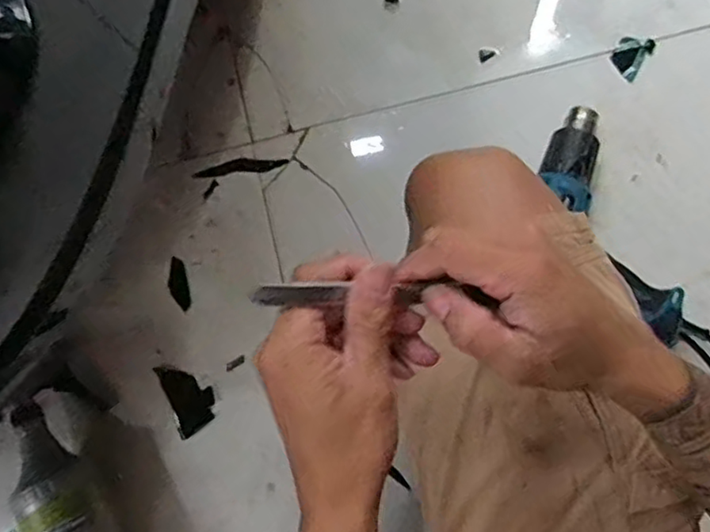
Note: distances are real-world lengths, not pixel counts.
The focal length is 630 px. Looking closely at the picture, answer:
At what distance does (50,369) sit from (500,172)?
0.572 metres

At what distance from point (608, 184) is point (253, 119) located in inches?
17.53

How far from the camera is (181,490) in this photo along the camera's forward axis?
2.416 ft

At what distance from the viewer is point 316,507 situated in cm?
28.0

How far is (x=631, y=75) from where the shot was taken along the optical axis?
2.544ft

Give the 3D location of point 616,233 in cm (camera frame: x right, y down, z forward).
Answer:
(31.3, -3.9, 74.6)

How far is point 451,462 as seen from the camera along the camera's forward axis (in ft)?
1.473

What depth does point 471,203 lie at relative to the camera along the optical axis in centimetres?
45.5

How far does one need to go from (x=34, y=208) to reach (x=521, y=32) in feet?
1.938

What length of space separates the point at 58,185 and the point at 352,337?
1.192 ft

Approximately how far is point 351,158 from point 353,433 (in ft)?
1.805

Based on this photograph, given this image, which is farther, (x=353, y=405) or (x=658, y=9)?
(x=658, y=9)

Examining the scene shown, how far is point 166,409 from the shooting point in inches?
29.94

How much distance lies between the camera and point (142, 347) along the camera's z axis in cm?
77.3

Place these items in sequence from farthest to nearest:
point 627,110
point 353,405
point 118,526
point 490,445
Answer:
point 627,110, point 118,526, point 490,445, point 353,405

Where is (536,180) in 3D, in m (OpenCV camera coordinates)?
(0.139, -0.065, 0.478)

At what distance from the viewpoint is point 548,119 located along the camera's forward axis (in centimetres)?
76.7

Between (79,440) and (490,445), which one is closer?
(490,445)

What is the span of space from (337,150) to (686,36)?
458mm

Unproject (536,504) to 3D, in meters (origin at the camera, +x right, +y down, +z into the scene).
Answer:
(0.119, 0.157, 0.415)

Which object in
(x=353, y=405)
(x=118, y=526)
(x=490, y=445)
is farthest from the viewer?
(x=118, y=526)

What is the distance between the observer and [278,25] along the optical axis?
81.7cm

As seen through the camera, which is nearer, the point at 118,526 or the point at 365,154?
the point at 118,526
